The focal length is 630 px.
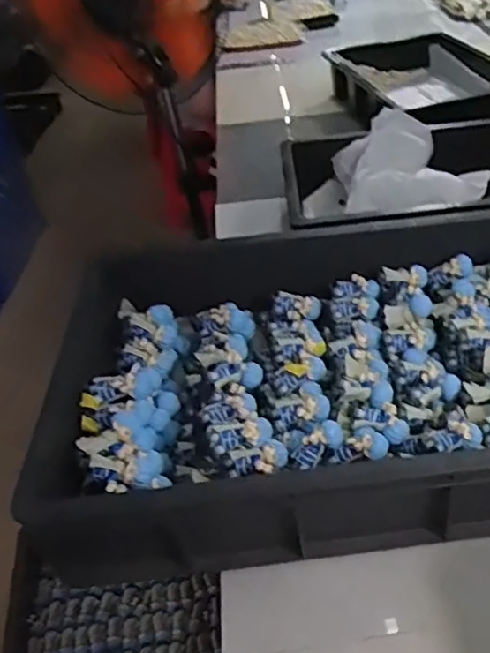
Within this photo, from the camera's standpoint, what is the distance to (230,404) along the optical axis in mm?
635

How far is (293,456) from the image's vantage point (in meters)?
0.595

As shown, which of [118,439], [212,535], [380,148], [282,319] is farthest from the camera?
[380,148]

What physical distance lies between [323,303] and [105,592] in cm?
76.4

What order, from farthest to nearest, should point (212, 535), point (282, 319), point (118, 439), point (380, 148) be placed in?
point (380, 148), point (282, 319), point (118, 439), point (212, 535)

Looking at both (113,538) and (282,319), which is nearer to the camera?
(113,538)

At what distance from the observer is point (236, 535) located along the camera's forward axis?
547 millimetres

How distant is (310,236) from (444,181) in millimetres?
253

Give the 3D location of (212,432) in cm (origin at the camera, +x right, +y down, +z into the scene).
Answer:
(-2.7, 10.0, 58.1)

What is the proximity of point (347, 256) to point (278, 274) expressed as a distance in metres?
0.092

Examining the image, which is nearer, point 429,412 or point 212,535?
point 212,535

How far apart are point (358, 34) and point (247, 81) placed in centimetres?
60.6

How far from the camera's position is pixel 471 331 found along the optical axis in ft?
2.257

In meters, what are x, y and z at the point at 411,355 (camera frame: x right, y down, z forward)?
(0.192, 0.034, 0.699)

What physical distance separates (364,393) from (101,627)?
80.2 cm

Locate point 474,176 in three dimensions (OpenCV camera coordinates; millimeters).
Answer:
(350, -223, 940)

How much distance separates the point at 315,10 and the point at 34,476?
1.980 meters

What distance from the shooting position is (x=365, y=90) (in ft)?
4.448

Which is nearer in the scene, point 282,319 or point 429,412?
point 429,412

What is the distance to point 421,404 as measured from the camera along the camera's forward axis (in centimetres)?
63.2

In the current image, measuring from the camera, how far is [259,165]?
1386 millimetres

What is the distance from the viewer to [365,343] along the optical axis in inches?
27.93

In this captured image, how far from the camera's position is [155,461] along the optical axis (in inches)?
24.31
